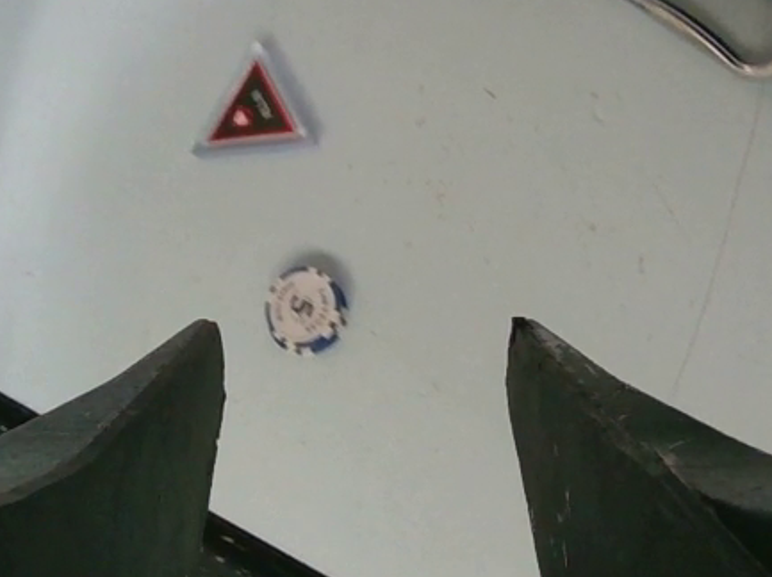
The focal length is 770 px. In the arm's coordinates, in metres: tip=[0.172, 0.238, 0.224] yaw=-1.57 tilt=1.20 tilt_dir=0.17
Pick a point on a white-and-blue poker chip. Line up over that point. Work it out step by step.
White-and-blue poker chip: pixel (305, 300)
Spot straight below the gripper: (548, 411)
Gap right in the image ≈ -0.112 m
Gap up in the image ≈ 0.056 m
Image right, in the arm's axes = (cos(yaw), sin(yaw)) = (cos(-1.57), sin(-1.57)) = (0.001, -1.000)
Image up, in the arm's axes = (-sin(yaw), cos(yaw)) = (1.000, 0.001)
Move = gap right × image right + gap up × image up = -0.112 × (0.001, -1.000) + 0.056 × (1.000, 0.001) = (0.056, 0.112) m
Target = tip + move = (0.172, 0.238) + (0.056, 0.112) = (0.228, 0.350) m
Distance to move = √(0.056² + 0.112²) = 0.125 m
Lined up before the move (within 0.02 m)? 0.125 ≥ 0.02, so no
